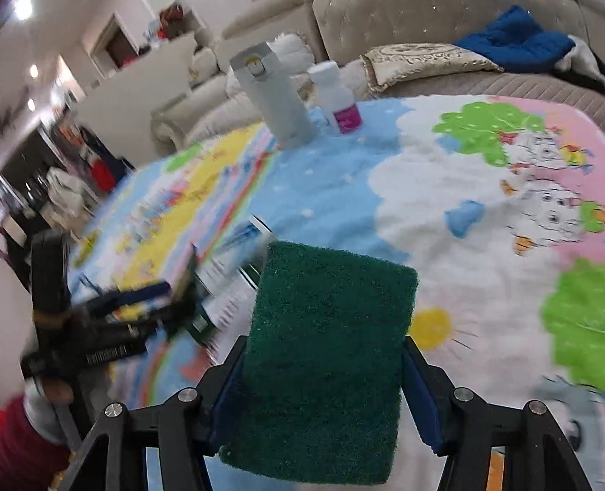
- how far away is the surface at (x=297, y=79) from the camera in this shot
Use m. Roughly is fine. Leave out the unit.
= 1.32
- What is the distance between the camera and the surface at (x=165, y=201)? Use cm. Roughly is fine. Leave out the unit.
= 46
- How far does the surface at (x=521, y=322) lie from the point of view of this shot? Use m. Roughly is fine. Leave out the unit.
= 0.12
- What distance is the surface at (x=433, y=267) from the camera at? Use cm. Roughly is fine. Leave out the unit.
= 17
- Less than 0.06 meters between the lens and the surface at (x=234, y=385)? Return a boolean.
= False
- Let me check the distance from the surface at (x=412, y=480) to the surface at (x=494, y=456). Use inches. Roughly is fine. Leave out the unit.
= 2
